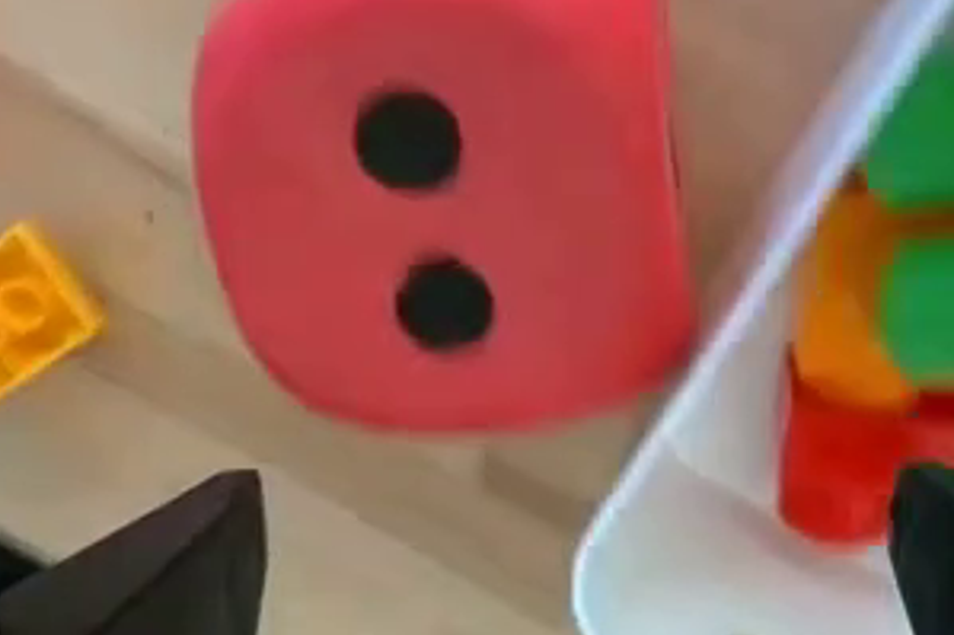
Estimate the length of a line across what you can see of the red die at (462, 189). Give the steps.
Real span ≈ 7.7 cm
Edges: (206, 215), (670, 168)
Span in the image = sqrt((670 - 206)^2 + (215 - 168)^2) = 466 px
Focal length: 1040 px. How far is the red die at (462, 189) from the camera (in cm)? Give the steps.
Depth = focal length * real span / span in the image = 1040 * 7.7 / 466 = 17.2 cm
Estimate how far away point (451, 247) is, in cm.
16.8
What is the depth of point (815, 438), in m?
0.216
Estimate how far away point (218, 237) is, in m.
0.176
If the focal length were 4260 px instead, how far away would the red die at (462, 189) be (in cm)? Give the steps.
Depth = focal length * real span / span in the image = 4260 * 7.7 / 466 = 70.4 cm
